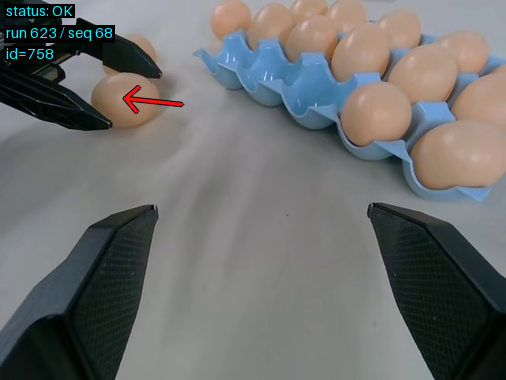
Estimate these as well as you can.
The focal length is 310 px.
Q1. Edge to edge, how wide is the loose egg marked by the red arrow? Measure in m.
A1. about 0.05 meters

